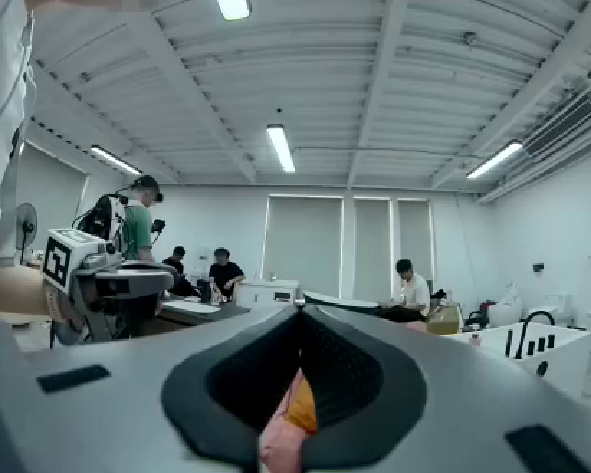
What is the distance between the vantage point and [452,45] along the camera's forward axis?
1.17 metres

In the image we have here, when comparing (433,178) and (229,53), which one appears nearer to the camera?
(229,53)

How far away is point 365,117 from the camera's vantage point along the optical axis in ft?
7.05

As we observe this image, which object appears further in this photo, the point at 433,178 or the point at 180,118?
the point at 433,178

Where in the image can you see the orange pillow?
(299, 404)

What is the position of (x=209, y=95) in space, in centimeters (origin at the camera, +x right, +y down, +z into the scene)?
(-104.4, -163.1, 214.2)

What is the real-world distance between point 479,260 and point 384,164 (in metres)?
2.87

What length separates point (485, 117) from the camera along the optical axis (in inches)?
75.91

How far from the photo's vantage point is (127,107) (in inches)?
90.07

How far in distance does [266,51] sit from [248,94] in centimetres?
65.8

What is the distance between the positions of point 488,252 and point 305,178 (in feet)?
13.73

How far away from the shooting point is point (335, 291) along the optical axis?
4230mm

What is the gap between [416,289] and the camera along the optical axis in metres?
2.57

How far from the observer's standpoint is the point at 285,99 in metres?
2.19

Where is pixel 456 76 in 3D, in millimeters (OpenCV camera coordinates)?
(1623, -1544, 1491)

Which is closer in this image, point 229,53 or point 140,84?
point 229,53

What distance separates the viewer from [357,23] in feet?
3.90

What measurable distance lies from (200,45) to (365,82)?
5.502 feet

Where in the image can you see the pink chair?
[281,456]
